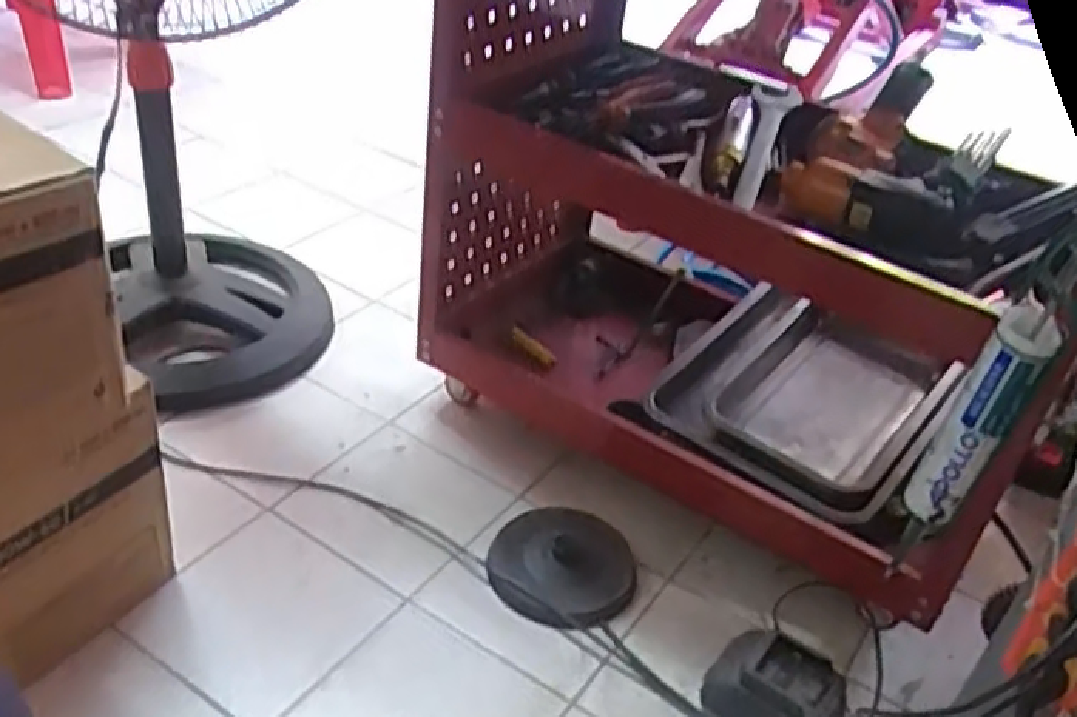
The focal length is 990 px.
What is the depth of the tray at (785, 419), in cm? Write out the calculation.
Edge pixels: (691, 344), (913, 466)
Physical size ≈ 28.9 cm
Size in the image = √((913 − 691)² + (466 − 344)²) = 253 px
Depth = focal length × physical size / size in the image = 990 × 28.9 / 253 = 113.1 cm
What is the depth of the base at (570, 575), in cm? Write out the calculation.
Edge pixels: (485, 567), (637, 567)
Physical size ≈ 16.5 cm
Size in the image = 637 − 485 = 152 px
Depth = focal length × physical size / size in the image = 990 × 16.5 / 152 = 107.5 cm
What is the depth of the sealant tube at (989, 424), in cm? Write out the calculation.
Edge pixels: (1044, 307), (917, 519)
Physical size ≈ 20.9 cm
Size in the image = √((1044 − 917)² + (519 − 307)²) = 247 px
Depth = focal length × physical size / size in the image = 990 × 20.9 / 247 = 83.8 cm
